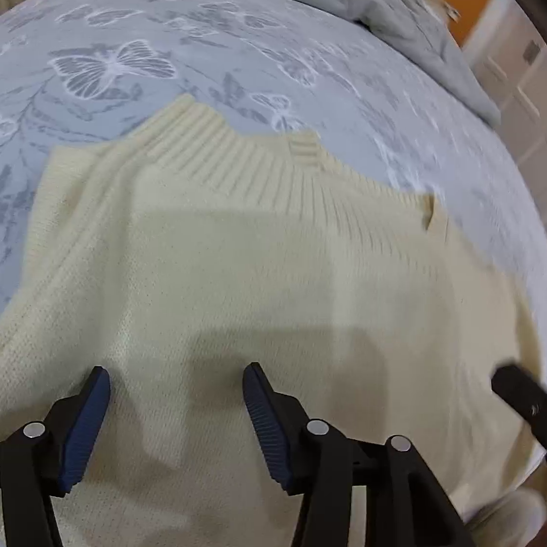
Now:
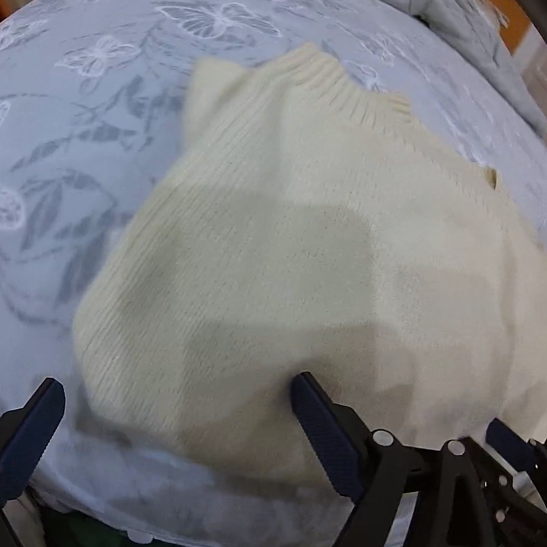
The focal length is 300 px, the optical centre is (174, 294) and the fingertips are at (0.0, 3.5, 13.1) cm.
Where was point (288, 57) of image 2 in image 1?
[146, 126]
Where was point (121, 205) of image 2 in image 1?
out of view
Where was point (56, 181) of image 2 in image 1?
out of view
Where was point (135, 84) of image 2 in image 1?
[3, 177]
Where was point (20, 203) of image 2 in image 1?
out of view
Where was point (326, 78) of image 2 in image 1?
[193, 142]
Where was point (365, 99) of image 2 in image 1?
[247, 154]
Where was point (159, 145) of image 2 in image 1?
[15, 257]
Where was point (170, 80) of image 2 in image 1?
[36, 168]
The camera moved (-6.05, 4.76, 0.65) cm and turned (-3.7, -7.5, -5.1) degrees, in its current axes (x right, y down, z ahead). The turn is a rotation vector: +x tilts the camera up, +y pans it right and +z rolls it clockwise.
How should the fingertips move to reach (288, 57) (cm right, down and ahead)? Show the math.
Same point in image 1: (146, 126)
Lens distortion: too large to triangulate
Estimated depth ≈ 13.6 cm
Right of the camera ≈ 7.3 cm
Down from the camera ≈ -15.1 cm
Offset = (right, down, depth) − fingertips = (7.3, -15.1, 13.6) − (0.0, 3.5, 13.1) = (7.3, -18.6, 0.5) cm
Is that point where the fingertips would close? no
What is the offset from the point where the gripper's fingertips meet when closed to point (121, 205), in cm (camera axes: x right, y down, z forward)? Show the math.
Same point in image 1: out of view, so can't triangulate
Estimated depth ≈ 14.9 cm
Right of the camera ≈ -2.8 cm
Down from the camera ≈ -4.6 cm
Offset = (right, down, depth) − fingertips = (-2.8, -4.6, 14.9) − (0.0, 3.5, 13.1) = (-2.8, -8.1, 1.8) cm
Is that point where the fingertips would close? no
